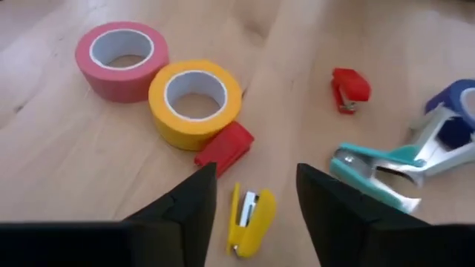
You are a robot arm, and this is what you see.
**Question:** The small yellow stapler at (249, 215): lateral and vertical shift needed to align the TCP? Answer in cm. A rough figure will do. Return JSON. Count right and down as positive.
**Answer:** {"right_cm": 0, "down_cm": 4}

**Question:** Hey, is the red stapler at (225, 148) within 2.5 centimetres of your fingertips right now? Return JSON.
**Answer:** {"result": false}

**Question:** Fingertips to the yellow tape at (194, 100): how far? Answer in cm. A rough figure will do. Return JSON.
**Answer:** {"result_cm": 10}

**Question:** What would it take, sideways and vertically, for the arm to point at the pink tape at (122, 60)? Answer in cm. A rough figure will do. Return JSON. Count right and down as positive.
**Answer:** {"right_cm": -10, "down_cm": -4}

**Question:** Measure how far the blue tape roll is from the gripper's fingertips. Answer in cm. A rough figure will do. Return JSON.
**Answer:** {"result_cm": 18}

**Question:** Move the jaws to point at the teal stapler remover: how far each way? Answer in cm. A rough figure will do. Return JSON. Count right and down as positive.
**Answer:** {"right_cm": 7, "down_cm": 3}

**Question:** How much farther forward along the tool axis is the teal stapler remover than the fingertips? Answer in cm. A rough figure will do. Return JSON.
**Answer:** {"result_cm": 4}

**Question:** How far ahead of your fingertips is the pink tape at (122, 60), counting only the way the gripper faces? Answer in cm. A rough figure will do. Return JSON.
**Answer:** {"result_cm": 11}

